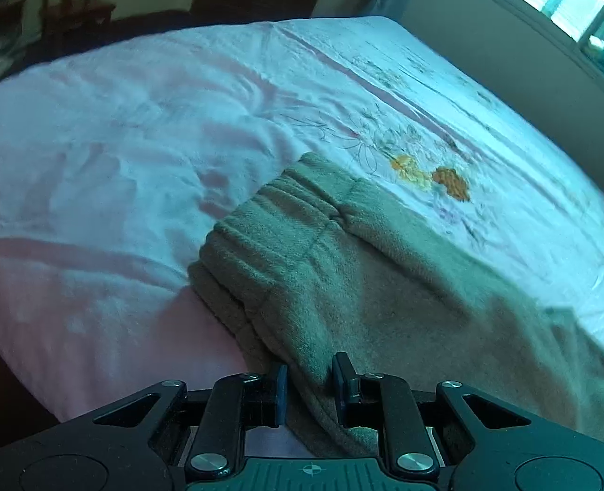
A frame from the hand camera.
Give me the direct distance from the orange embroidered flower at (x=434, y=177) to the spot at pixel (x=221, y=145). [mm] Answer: 265 mm
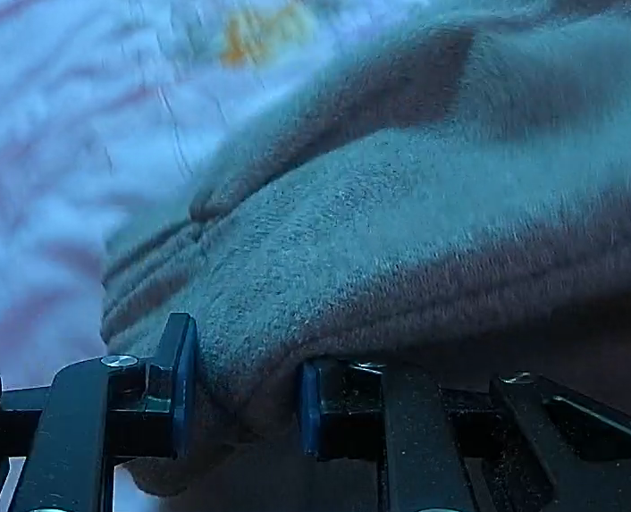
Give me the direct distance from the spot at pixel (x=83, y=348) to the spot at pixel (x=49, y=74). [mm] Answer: 221 mm
